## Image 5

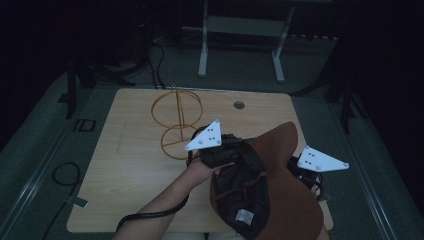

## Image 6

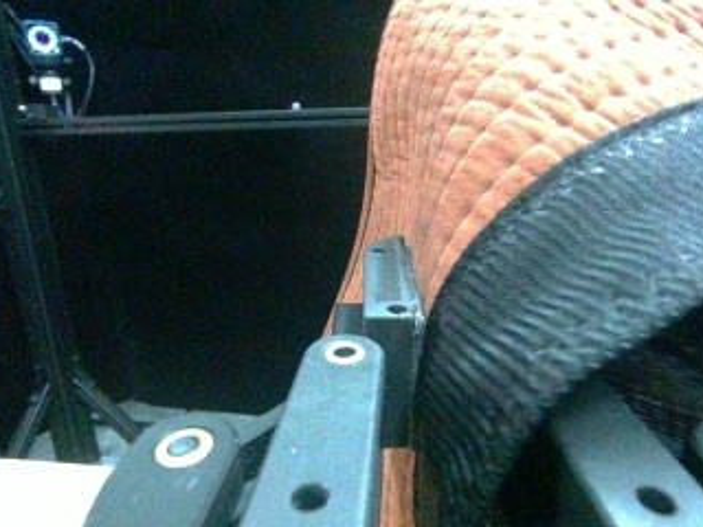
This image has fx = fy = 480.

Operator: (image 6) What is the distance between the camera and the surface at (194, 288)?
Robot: 1.33 meters
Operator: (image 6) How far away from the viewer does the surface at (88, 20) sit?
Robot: 1.23 meters
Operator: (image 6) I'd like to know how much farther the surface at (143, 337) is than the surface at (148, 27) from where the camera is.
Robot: 0.20 meters
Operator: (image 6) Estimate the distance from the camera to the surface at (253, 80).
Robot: 1.22 meters
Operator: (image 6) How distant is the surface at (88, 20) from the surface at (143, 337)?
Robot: 0.85 meters
